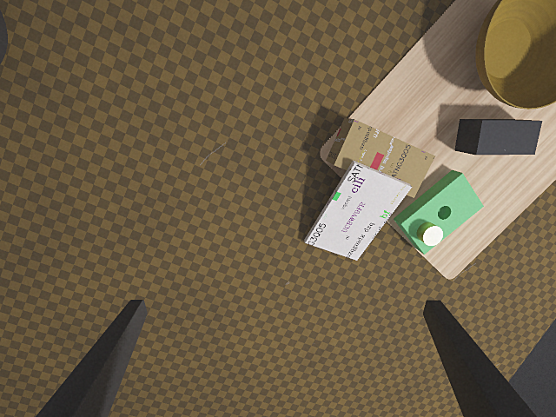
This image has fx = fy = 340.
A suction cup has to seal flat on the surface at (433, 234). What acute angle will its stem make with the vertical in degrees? ~0 deg
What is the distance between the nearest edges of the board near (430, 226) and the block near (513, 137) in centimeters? ~2.2 cm
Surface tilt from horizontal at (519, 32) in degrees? ~0 deg
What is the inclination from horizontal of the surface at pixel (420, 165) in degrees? ~0 deg
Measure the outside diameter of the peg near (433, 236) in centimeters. ~2.3 cm
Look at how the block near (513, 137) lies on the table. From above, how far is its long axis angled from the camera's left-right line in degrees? ~1 deg
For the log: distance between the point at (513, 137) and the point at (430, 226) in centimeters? ~12.3 cm
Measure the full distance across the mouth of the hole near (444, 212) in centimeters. ~1.6 cm
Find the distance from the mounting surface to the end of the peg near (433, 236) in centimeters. ~1.4 cm
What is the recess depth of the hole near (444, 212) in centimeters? ~1.0 cm
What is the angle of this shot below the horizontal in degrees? ~71 deg
